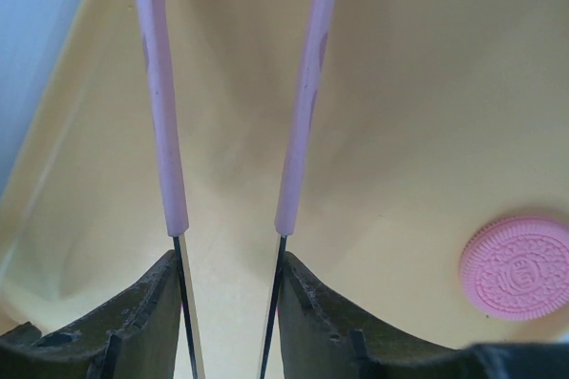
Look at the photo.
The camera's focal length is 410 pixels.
Input: Are my finger tips less than 30 cm off from the pink round at (524, 261)? Reply YES or NO.
Output: YES
